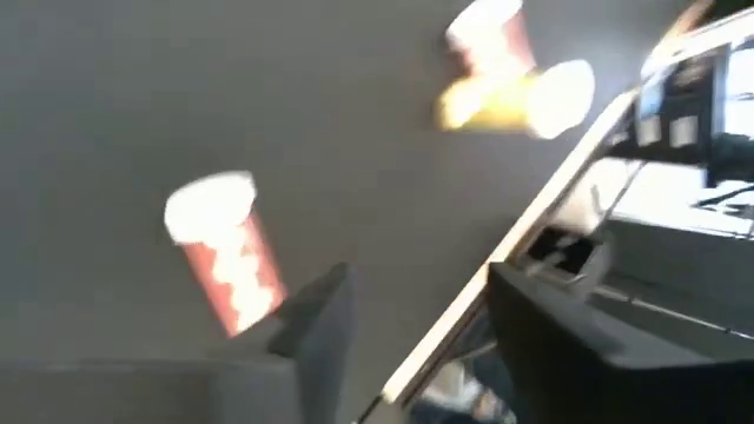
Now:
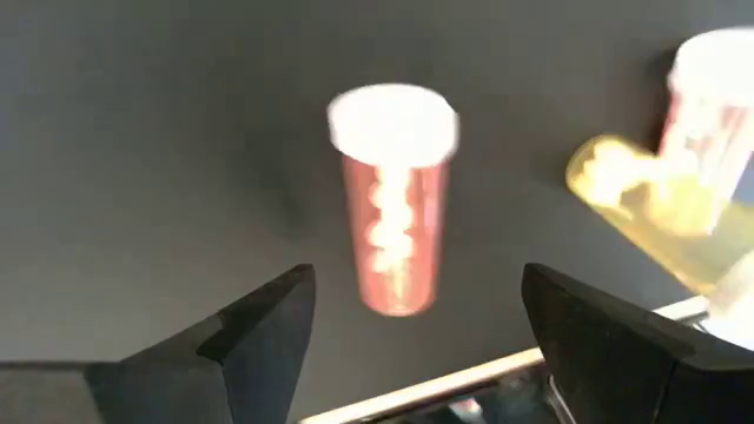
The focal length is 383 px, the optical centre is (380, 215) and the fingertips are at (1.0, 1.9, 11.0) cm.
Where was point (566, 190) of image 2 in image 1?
[441, 128]
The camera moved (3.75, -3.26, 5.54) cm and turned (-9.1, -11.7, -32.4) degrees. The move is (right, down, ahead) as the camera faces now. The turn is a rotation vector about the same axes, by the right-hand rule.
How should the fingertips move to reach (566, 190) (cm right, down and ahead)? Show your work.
Match in image 1: (441, 128)
Lens distortion: small
With the camera's turn undone = (441, 128) rotated by (9.1, 11.7, 32.4) degrees = (586, 132)
Parallax in y = 132 - 190 = -58 px
Pixels from centre = 132 - 215 = -83 px
Depth = (focal length · move down - pixels from centre · move ahead) / parallax = (383 · (-3.26) - (-83) · 5.54) / (-58) = (-1248.58 - (-459.82)) / (-58) = -788.76 / (-58) = 13.6 cm
Right of the camera = (x - centre x) · depth / focal length = (566 - 380) · 13.6 / 383 = 6.6 cm
Down from the camera = (y - centre y) · depth / focal length = (190 - 215) · 13.6 / 383 = -0.9 cm
From the fingertips = (right, down, depth) - fingertips = (6.6, -0.9, 13.6) - (1.0, 1.9, 11.0) = (5.6, -2.8, 2.6) cm
Is that point where the fingertips would close? no
